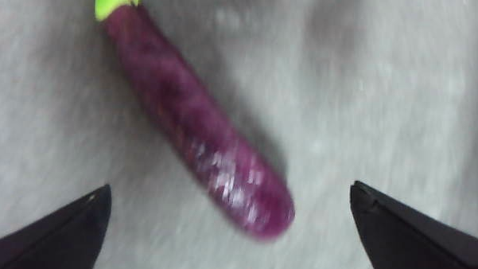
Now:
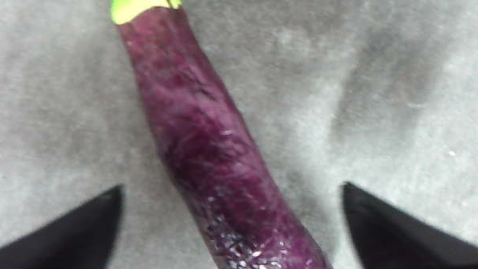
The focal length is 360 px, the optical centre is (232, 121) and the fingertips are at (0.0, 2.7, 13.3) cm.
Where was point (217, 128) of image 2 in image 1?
[175, 78]
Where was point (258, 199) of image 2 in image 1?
[210, 124]
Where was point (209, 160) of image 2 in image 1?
[173, 99]
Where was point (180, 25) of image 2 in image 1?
[141, 14]
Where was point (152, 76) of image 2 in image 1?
[127, 50]
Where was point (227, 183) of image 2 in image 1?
[186, 112]
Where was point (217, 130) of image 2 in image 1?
[175, 80]
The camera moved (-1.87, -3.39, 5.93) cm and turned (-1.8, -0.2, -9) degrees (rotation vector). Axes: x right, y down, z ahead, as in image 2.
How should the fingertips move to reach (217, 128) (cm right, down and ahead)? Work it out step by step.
Match in image 1: (175, 78)
Lens distortion: small
Corrected for the turn = (175, 78) rotated by (1.8, 0.2, 9) degrees = (184, 58)
Disparity in y = 58 - 128 = -70 px
Pixels from centre = 58 - 121 = -63 px
Depth = (focal length * move down - pixels from centre * move ahead) / disparity = (360 * (-3.39) - (-63) * 5.93) / (-70) = (-1220.4 - (-373.59)) / (-70) = -846.81 / (-70) = 12.1 cm
Right of the camera = (x - centre x) * depth / focal length = (217 - 232) * 12.1 / 360 = -0.5 cm
Down from the camera = (y - centre y) * depth / focal length = (128 - 121) * 12.1 / 360 = 0.2 cm
Offset = (right, down, depth) - fingertips = (-0.5, 0.2, 12.1) - (0.0, 2.7, 13.3) = (-0.5, -2.5, -1.2) cm
Is that point where the fingertips would close? no
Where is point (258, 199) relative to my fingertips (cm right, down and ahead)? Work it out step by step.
Match in image 1: (210, 124)
Lens distortion: small
Corrected for the turn = (210, 124) rotated by (1.8, 0.2, 9) degrees = (212, 109)
Disparity in y = 109 - 199 = -90 px
Pixels from centre = 109 - 121 = -12 px
Depth = (focal length * move down - pixels from centre * move ahead) / disparity = (360 * (-3.39) - (-12) * 5.93) / (-90) = (-1220.4 - (-71.16)) / (-90) = -1149.24 / (-90) = 12.8 cm
Right of the camera = (x - centre x) * depth / focal length = (258 - 232) * 12.8 / 360 = 0.9 cm
Down from the camera = (y - centre y) * depth / focal length = (199 - 121) * 12.8 / 360 = 2.8 cm
Offset = (right, down, depth) - fingertips = (0.9, 2.8, 12.8) - (0.0, 2.7, 13.3) = (0.9, 0.1, -0.5) cm
Is that point where the fingertips would close? yes
